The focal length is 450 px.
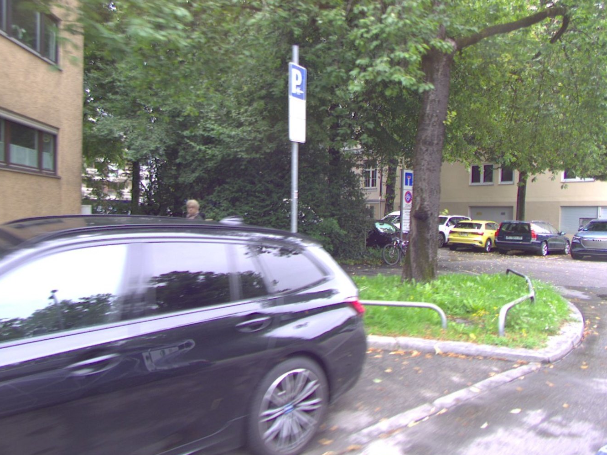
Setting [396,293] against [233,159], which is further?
[233,159]

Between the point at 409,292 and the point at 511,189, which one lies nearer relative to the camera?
the point at 409,292

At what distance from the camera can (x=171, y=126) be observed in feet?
48.2

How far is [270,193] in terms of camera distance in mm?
13117

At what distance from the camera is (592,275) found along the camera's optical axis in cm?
1307

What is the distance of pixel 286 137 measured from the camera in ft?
40.4

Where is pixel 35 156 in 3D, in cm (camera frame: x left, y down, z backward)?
(666, -170, -1057)

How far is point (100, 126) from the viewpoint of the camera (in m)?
13.3

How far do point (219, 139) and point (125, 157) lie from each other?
341 centimetres

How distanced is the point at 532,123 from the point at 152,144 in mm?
10489

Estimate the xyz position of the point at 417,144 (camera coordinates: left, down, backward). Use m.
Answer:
(-1.99, -1.44, -8.39)

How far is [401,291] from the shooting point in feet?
24.0

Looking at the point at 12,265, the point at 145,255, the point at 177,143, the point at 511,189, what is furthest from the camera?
the point at 511,189

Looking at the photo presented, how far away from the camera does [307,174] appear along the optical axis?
44.6 feet

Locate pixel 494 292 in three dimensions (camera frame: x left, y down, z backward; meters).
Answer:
(-2.92, 0.98, -7.43)

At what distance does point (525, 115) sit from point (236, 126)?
8868mm

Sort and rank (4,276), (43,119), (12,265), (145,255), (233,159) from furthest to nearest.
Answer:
(233,159) → (43,119) → (4,276) → (145,255) → (12,265)

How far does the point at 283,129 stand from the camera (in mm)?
12273

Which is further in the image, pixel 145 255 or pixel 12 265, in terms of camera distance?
pixel 145 255

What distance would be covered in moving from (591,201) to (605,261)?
1271 centimetres

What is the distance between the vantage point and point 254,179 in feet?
42.9

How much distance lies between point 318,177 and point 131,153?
559 cm

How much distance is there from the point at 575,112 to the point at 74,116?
12.9m
